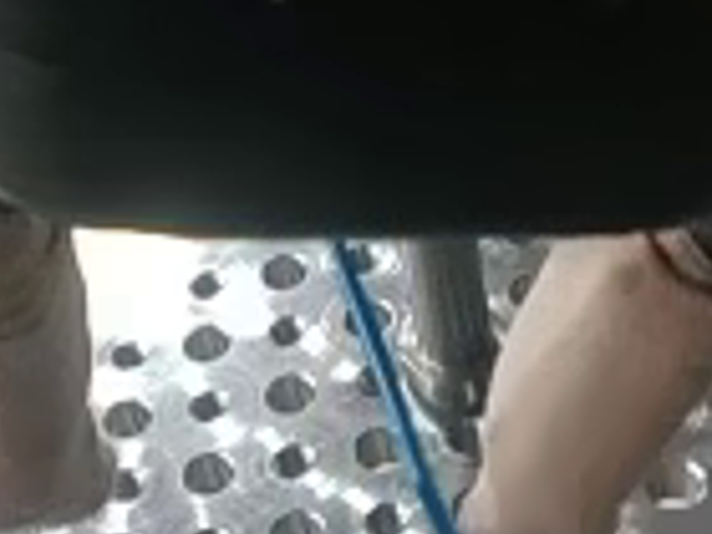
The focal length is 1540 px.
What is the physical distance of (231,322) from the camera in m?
0.270

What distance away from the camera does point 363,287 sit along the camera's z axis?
0.882ft

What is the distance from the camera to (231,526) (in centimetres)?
24.0

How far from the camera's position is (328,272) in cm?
27.4

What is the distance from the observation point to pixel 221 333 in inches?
10.59

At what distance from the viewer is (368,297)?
0.268 metres

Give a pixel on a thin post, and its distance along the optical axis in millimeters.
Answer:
[445, 333], 240 millimeters

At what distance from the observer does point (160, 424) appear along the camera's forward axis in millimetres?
256
